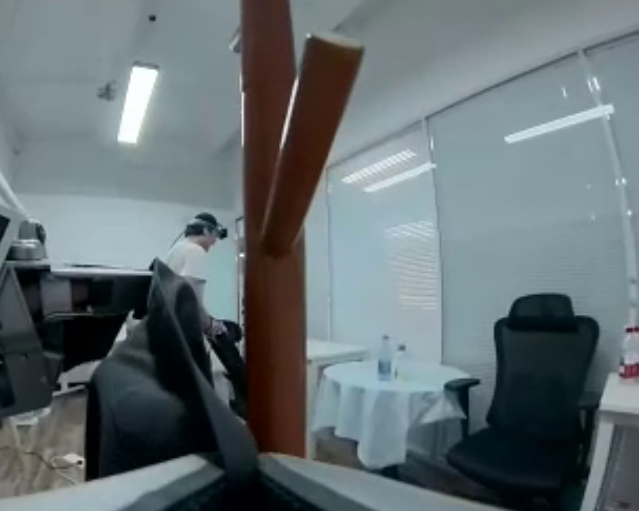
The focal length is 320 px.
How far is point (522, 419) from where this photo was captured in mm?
1386

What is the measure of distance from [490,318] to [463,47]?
70.63 inches

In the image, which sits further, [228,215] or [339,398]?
[228,215]

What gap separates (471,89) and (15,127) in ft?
15.454

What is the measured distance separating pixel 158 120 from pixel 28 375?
4.288m

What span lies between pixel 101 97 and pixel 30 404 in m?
3.174

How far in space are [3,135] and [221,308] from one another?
3666 mm

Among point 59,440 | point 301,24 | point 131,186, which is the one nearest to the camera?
point 59,440

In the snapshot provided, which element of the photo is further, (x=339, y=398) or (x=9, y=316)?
(x=339, y=398)

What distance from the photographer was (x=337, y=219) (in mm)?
2971

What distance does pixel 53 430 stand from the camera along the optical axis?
1900mm

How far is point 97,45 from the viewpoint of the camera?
217.1 centimetres

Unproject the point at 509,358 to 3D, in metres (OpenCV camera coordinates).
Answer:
(0.986, 0.487, 1.527)

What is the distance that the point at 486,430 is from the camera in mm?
1453

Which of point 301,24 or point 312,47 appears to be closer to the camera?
point 312,47

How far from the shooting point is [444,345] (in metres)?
2.037

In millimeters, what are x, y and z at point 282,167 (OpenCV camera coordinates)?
(-13, -32, 115)

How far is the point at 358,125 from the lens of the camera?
284.3cm

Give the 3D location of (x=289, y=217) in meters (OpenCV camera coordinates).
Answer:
(-0.012, -0.015, 0.129)

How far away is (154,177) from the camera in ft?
13.487

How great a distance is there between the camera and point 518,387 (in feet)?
4.757

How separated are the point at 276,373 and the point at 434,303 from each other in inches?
85.11

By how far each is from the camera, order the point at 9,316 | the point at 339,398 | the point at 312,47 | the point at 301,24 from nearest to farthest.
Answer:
1. the point at 312,47
2. the point at 9,316
3. the point at 339,398
4. the point at 301,24
